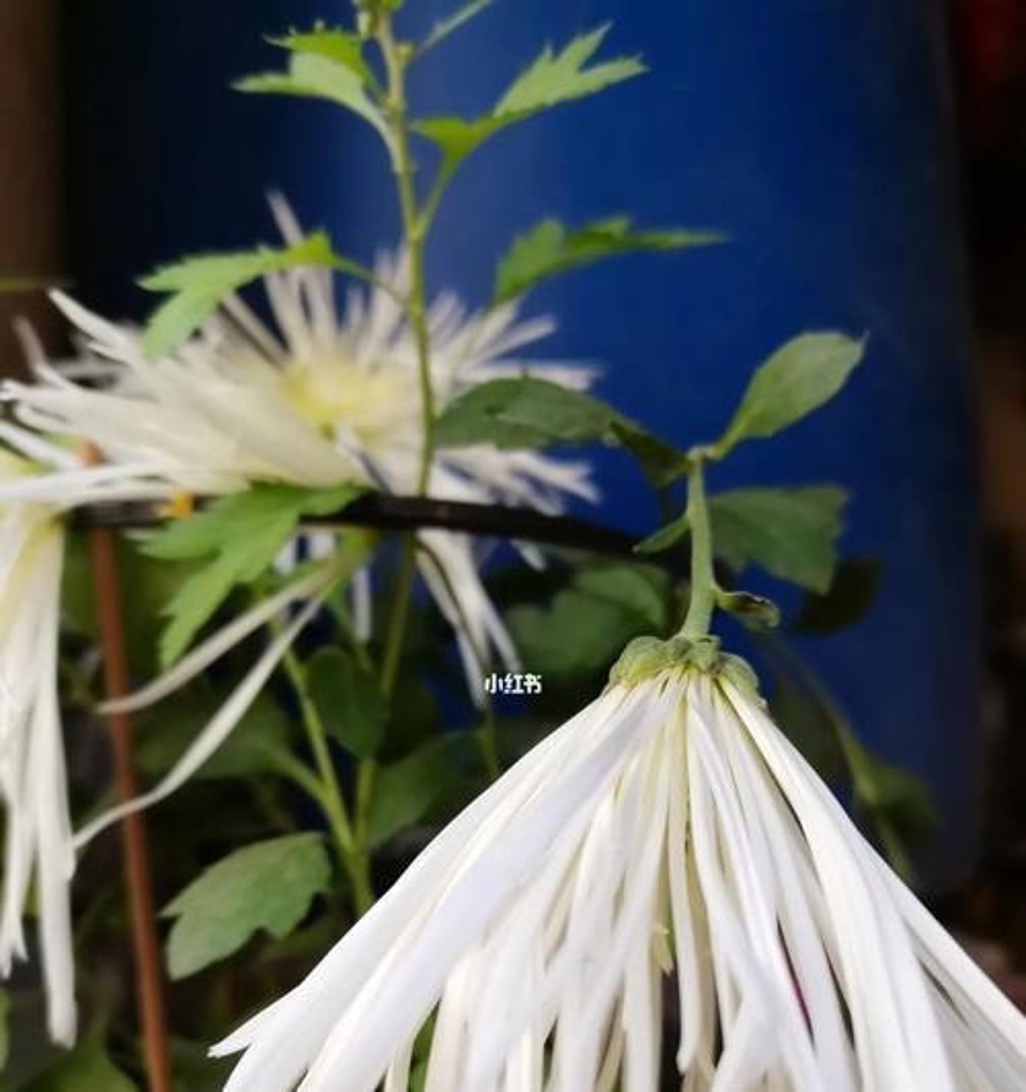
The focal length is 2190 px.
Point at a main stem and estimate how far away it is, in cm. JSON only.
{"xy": [423, 370], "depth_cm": 47.8}
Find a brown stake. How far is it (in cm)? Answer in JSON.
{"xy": [132, 822], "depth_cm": 47.6}
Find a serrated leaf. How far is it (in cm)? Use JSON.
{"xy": [579, 251], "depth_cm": 47.0}
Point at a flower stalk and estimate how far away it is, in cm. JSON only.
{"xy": [700, 555], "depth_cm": 40.3}
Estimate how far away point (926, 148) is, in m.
0.634
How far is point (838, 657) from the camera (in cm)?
60.7
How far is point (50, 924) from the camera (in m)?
0.454
